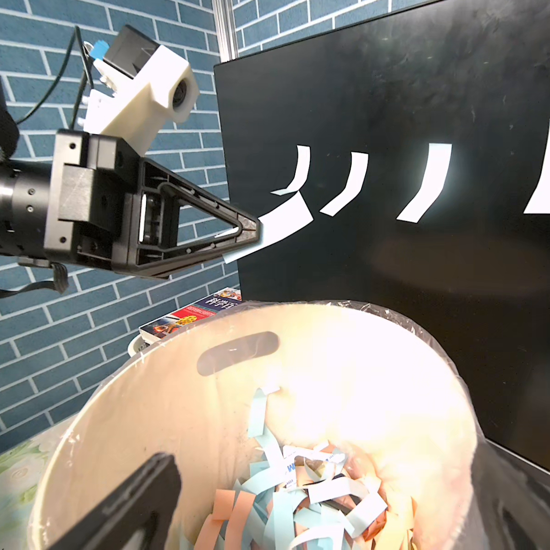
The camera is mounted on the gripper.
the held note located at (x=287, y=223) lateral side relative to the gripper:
Left.
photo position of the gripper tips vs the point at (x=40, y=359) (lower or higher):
Lower.
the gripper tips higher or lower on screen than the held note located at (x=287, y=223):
Lower.
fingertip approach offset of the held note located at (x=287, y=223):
14.6 cm.
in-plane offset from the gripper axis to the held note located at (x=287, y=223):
Left 2.1 cm, up 2.6 cm.
